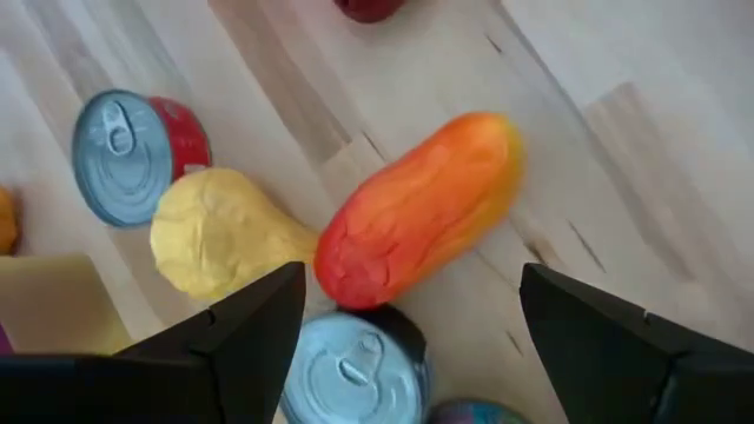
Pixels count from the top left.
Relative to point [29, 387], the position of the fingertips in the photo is higher.
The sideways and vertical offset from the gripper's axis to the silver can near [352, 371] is 2.3cm to the left and 9.2cm down.
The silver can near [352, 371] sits 11.4cm from the gripper's fingertips.
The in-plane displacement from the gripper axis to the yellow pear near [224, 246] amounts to 8.6cm to the left and 2.6cm down.
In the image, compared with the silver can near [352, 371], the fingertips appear higher.
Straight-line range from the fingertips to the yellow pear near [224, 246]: 11.7cm.
